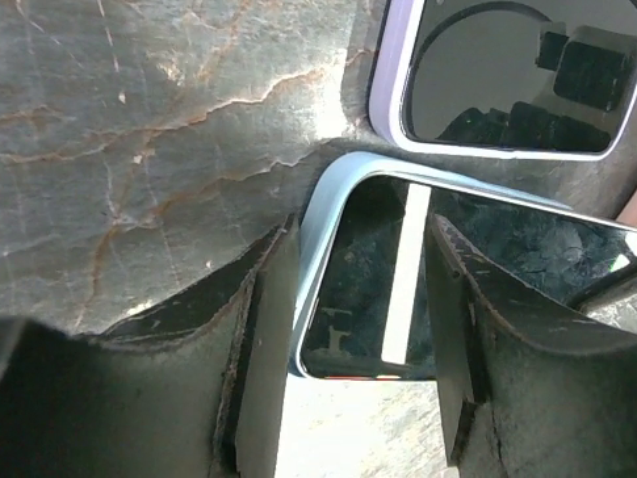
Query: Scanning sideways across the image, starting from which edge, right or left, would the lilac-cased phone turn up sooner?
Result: Right.
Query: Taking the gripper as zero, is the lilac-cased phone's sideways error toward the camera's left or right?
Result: Right.
